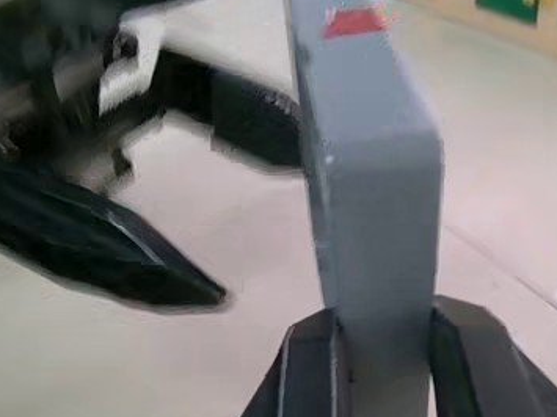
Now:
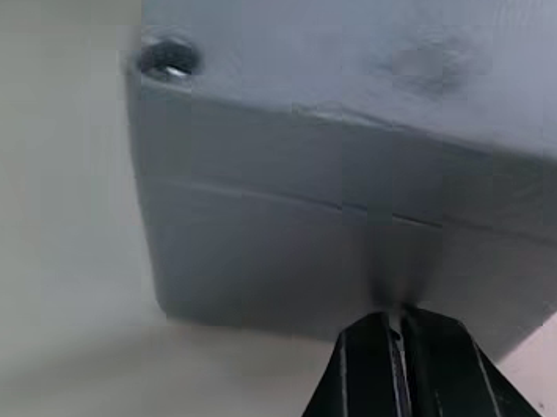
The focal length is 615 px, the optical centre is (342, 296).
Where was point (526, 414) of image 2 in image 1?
on the gripper
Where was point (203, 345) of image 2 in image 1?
out of view
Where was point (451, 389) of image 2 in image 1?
on the gripper
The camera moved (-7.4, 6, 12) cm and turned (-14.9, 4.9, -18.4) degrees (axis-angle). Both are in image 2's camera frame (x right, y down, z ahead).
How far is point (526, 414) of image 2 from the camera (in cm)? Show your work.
Same point in image 1: it moves with the camera, so can't triangulate
Estimated depth ≈ 7.7 cm
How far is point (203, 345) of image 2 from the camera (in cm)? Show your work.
Same point in image 1: out of view, so can't triangulate
Estimated depth ≈ 10.4 cm
